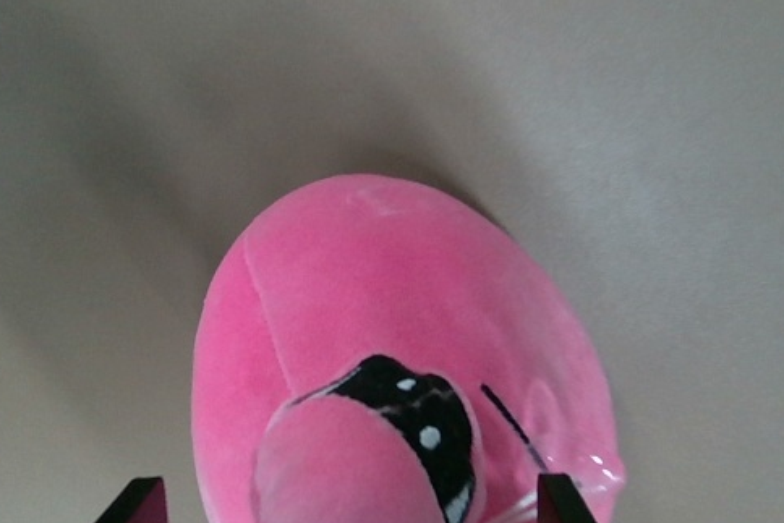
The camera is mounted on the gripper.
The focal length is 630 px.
Needed: the hand-frame displacement taking the fingertips to the toy at (396, 369). In m, please. 0.012 m to the right, 0.019 m up and 0.042 m forward
